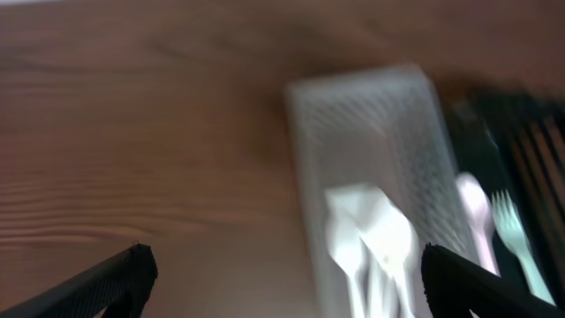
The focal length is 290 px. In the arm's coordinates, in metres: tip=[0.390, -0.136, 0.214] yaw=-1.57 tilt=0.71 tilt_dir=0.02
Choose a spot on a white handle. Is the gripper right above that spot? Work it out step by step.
White handle: at (538, 288)
Spot straight below the gripper: (286, 241)
Gap right in the image ≈ 0.252 m
Gap up in the image ≈ -0.044 m
Image right, in the arm's axes = (cos(yaw), sin(yaw)) = (cos(-1.57), sin(-1.57)) = (0.001, -1.000)
Image up, in the arm's axes = (-sin(yaw), cos(yaw)) = (1.000, 0.001)
Move = gap right × image right + gap up × image up = 0.252 × (0.001, -1.000) + (-0.044) × (1.000, 0.001) = (-0.044, -0.252) m
Target = tip + move = (0.390, -0.136) + (-0.044, -0.252) = (0.346, -0.388) m
Distance to move = √((-0.044)² + (-0.252)²) = 0.256 m
Lined up (within 0.02 m)? 0.256 ≥ 0.02, so no
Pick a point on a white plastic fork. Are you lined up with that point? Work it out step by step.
White plastic fork: at (505, 210)
Spot straight below the gripper: (286, 241)
Gap right in the image ≈ 0.235 m
Gap up in the image ≈ 0.032 m
Image right, in the arm's axes = (cos(yaw), sin(yaw)) = (cos(-1.57), sin(-1.57)) = (0.001, -1.000)
Image up, in the arm's axes = (-sin(yaw), cos(yaw)) = (1.000, 0.001)
Move = gap right × image right + gap up × image up = 0.235 × (0.001, -1.000) + 0.032 × (1.000, 0.001) = (0.032, -0.235) m
Target = tip + move = (0.390, -0.136) + (0.032, -0.235) = (0.422, -0.371) m
Distance to move = √(0.032² + (-0.235)²) = 0.237 m
Lined up (within 0.02 m)? 0.237 ≥ 0.02, so no
